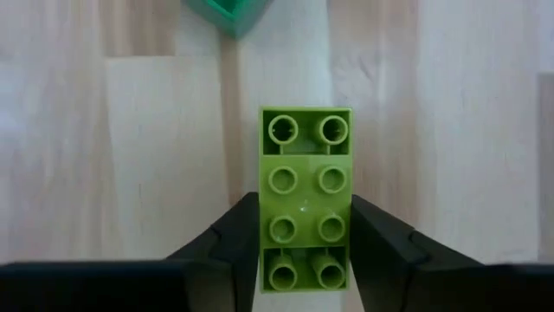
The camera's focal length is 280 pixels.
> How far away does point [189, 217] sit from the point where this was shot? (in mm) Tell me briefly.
From the lens, point [189, 217] is about 114 millimetres away.
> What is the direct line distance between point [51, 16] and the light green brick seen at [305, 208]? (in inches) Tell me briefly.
Point [51, 16] and the light green brick seen at [305, 208] sit about 4.7 inches from each other.
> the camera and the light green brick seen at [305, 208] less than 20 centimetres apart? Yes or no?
Yes
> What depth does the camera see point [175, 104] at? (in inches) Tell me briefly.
Measured from the camera, point [175, 104] is 4.4 inches away.
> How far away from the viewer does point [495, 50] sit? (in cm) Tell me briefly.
Point [495, 50] appears at a camera distance of 11.8 centimetres.
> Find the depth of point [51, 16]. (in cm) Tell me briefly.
Point [51, 16] has a depth from the camera of 10.6 centimetres.
